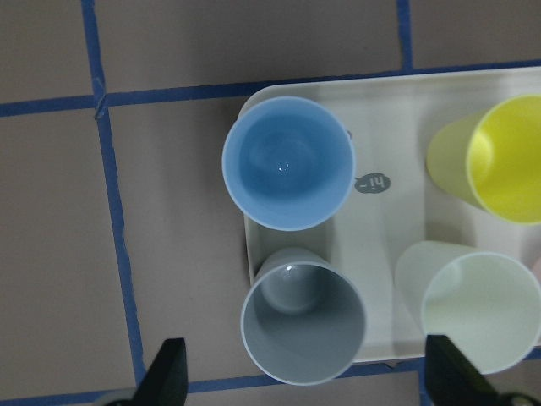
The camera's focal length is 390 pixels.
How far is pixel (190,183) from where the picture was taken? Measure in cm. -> 30.4
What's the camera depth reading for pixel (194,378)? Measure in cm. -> 32.2
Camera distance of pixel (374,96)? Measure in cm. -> 29.6
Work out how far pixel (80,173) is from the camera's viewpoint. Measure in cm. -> 30.1
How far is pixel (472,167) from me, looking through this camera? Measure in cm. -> 29.4
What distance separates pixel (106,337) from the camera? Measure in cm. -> 31.6
